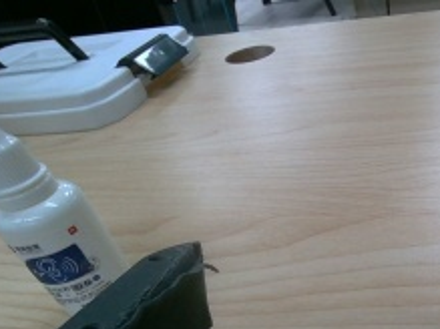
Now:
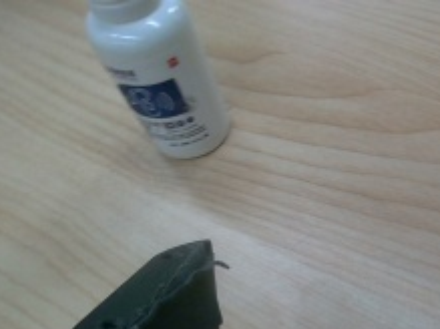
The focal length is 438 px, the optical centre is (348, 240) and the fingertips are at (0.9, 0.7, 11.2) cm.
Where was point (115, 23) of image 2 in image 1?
[18, 210]
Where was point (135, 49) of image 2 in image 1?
[37, 225]
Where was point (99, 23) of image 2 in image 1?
[3, 213]
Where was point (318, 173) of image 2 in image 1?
[220, 294]
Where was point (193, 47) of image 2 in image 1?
[91, 217]
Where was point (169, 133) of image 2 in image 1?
[78, 294]
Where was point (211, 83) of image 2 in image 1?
[114, 248]
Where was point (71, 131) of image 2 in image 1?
out of view
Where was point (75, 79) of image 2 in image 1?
out of view
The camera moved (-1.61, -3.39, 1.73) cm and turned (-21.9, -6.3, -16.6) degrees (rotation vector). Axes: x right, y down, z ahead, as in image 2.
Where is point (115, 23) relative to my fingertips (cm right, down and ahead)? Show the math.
Match in image 1: (18, 210)
Lens distortion: small
With the camera's turn undone = (18, 210) rotated by (21.9, 6.3, 16.6) degrees = (95, -59)
Shift in y = -59 - 23 = -82 px
Pixels from centre = -59 - 240 = -299 px
Depth = (focal length * move down - pixels from centre * move ahead) / shift = (438 * (-3.39) - (-299) * 1.73) / (-82) = (-1484.82 - (-517.27)) / (-82) = -967.55 / (-82) = 11.8 cm
Right of the camera = (x - centre x) * depth / focal length = (115 - 348) * 11.8 / 438 = -6.3 cm
Down from the camera = (y - centre y) * depth / focal length = (23 - 240) * 11.8 / 438 = -5.8 cm
From the fingertips = (right, down, depth) - fingertips = (-6.3, -5.8, 11.8) - (0.9, 0.7, 11.2) = (-7.2, -6.5, 0.6) cm
Would closing now pinch that exact spot? no
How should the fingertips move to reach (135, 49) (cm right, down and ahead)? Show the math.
Match in image 1: (37, 225)
Lens distortion: small
With the camera's turn undone = (37, 225) rotated by (21.9, 6.3, 16.6) degrees = (113, -35)
Shift in y = -35 - 49 = -84 px
Pixels from centre = -35 - 240 = -275 px
Depth = (focal length * move down - pixels from centre * move ahead) / shift = (438 * (-3.39) - (-275) * 1.73) / (-84) = (-1484.82 - (-475.75)) / (-84) = -1009.07 / (-84) = 12.0 cm
Right of the camera = (x - centre x) * depth / focal length = (135 - 348) * 12.0 / 438 = -5.8 cm
Down from the camera = (y - centre y) * depth / focal length = (49 - 240) * 12.0 / 438 = -5.2 cm
From the fingertips = (right, down, depth) - fingertips = (-5.8, -5.2, 12.0) - (0.9, 0.7, 11.2) = (-6.7, -5.9, 0.8) cm
Would closing now pinch that exact spot? no
